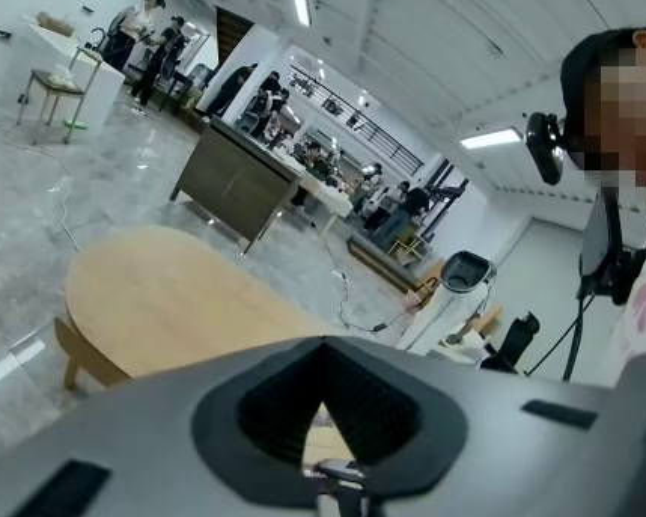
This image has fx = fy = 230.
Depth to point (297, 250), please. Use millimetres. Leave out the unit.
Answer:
2430
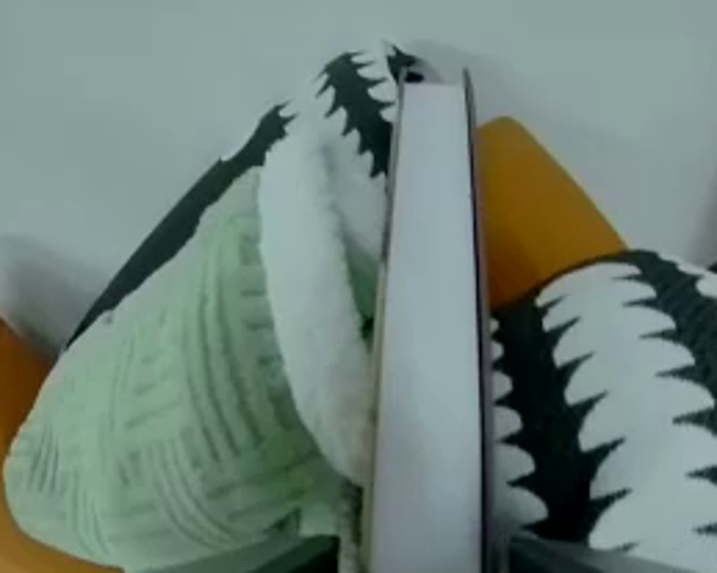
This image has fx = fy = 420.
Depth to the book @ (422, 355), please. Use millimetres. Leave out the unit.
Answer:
105
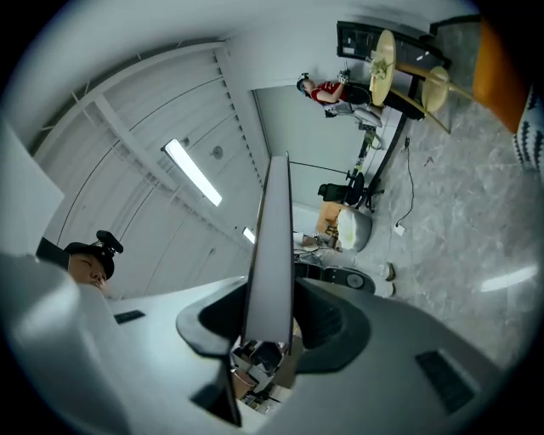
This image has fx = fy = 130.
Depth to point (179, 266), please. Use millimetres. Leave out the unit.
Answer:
1891
